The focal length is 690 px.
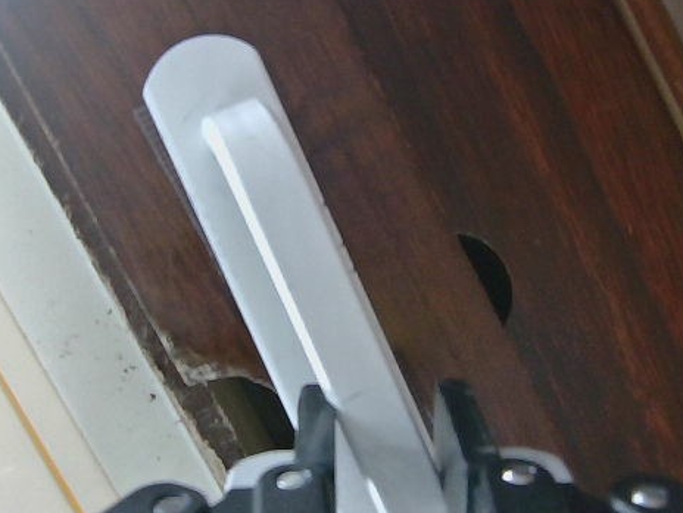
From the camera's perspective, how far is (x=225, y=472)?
0.211 metres

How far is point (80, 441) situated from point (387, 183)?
123mm

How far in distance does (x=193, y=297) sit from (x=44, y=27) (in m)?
0.076

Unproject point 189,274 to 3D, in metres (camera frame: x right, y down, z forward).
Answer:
(-0.038, 0.005, 0.171)

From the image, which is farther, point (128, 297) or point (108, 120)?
point (128, 297)

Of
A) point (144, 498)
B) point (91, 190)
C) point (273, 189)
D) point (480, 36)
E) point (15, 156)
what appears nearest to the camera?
point (144, 498)

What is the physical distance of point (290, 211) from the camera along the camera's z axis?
136mm

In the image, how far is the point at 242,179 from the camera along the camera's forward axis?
0.447ft

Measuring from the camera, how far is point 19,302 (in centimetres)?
20.7

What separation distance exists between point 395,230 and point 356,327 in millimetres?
45

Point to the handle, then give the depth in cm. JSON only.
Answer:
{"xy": [283, 270], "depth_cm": 13.6}

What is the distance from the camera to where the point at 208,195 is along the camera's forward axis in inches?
5.98

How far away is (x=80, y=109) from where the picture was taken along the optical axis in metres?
0.168

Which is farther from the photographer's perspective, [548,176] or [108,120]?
[548,176]

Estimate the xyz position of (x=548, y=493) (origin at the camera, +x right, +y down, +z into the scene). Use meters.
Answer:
(0.031, 0.036, 0.105)

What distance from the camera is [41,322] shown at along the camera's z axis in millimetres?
208

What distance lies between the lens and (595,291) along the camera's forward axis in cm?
23.4

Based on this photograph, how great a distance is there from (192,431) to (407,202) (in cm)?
9.7
